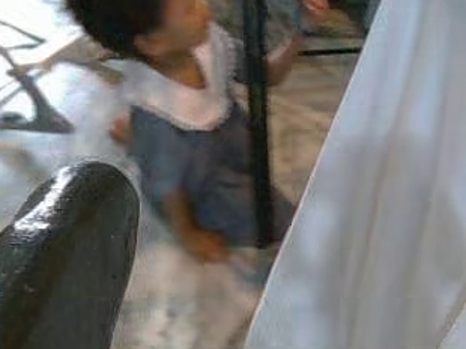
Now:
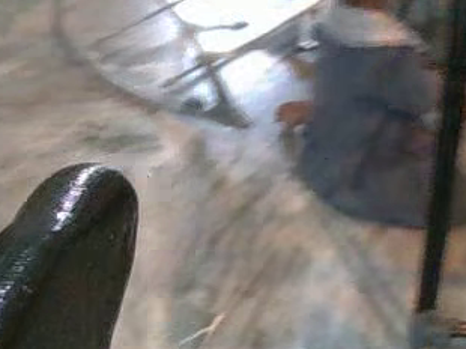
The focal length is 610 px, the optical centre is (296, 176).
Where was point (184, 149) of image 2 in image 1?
[9, 163]
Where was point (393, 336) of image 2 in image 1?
[242, 277]
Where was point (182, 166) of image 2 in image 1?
[12, 178]
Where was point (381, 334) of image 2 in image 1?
[232, 279]
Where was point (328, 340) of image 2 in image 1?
[188, 295]
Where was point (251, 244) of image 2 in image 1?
hidden
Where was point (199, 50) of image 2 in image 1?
[9, 65]
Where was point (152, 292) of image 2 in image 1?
hidden
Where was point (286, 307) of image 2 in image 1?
[144, 276]
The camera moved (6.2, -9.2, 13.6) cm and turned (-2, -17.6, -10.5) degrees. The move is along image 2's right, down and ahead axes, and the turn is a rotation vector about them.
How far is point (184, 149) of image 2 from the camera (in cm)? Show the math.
In image 1: (9, 163)
Lens distortion: small
With the camera's turn undone = (9, 163) rotated by (2, 17.6, 10.5) degrees = (222, 112)
Disparity in x = 222 - 184 = 38 px
Pixels from centre = 222 - 296 = -74 px
Depth = (focal length × move right - pixels from centre × move ahead) / disparity = (610 × 6.2 - (-74) × 13.6) / 38 = (3782 - (-1006.4)) / 38 = 4788.4 / 38 = 126.0 cm
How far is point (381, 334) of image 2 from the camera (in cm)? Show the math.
In image 1: (232, 279)
Lens distortion: small
With the camera's turn undone = (232, 279) rotated by (2, 17.6, 10.5) degrees = (404, 262)
Disparity in y = 262 - 334 = -72 px
Pixels from centre = 262 - 176 = 86 px
Depth = (focal length × move down - pixels from centre × move ahead) / disparity = (610 × (-9.2) - 86 × 13.6) / (-72) = (-5612 - 1169.6) / (-72) = -6781.6 / (-72) = 94.2 cm
